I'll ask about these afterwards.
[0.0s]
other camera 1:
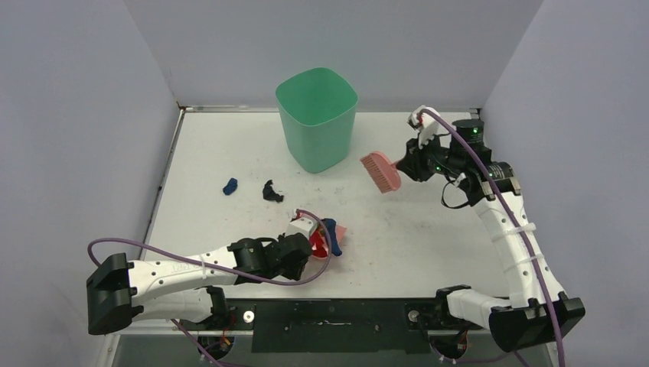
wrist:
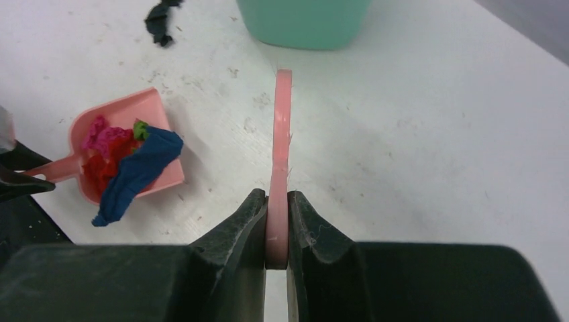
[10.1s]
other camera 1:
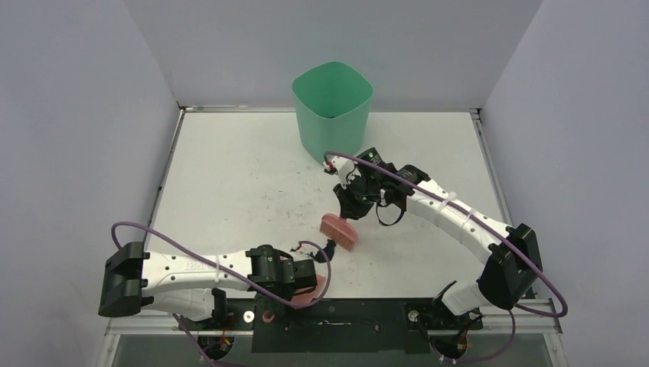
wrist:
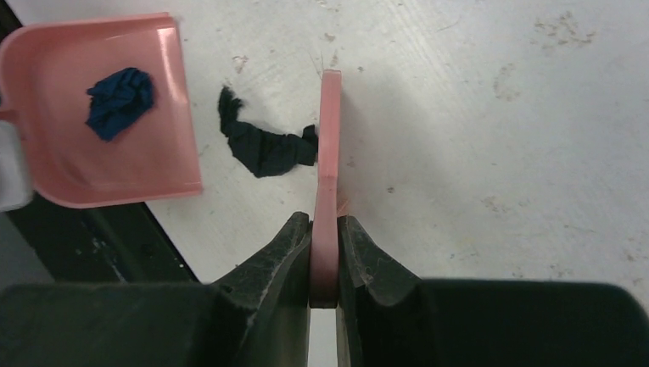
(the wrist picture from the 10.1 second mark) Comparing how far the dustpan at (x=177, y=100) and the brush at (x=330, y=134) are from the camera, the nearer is the brush.
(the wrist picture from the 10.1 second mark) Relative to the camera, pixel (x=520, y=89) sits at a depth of 25.3 cm.
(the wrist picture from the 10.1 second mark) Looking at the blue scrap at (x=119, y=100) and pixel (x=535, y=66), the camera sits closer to pixel (x=535, y=66).
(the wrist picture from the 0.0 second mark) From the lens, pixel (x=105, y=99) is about 46.3 cm away.
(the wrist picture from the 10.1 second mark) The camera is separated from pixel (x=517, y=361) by 2.9 cm.
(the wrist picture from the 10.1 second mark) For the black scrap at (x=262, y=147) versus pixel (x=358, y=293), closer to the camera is pixel (x=358, y=293).
